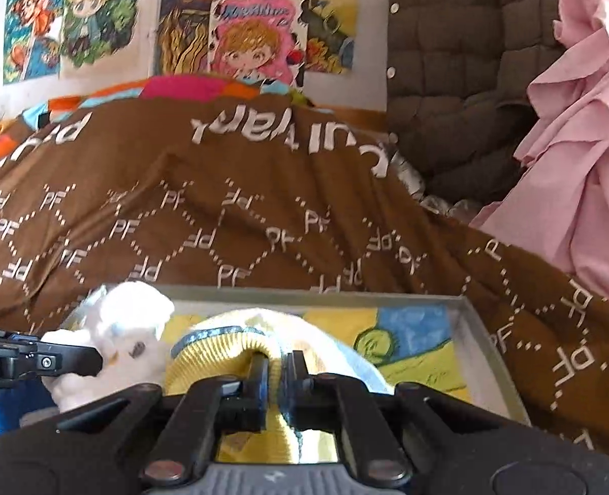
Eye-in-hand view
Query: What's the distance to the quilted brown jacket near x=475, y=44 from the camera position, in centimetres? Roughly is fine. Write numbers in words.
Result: fifty centimetres
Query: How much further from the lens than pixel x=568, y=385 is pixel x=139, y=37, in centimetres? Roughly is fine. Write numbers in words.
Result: sixty-five centimetres
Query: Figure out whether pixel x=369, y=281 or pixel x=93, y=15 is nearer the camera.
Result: pixel x=369, y=281
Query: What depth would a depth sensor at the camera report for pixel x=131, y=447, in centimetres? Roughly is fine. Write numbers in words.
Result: six centimetres
